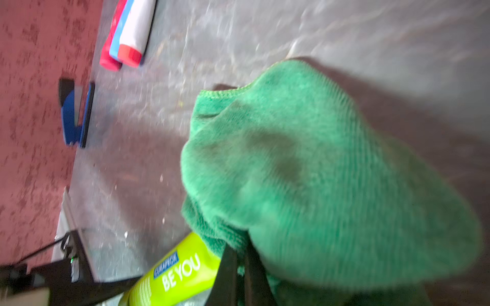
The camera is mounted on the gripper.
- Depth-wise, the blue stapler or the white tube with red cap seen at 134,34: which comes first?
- The white tube with red cap.
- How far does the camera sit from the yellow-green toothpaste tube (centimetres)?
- 12.8 cm.
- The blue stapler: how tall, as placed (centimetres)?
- 5.2 cm.
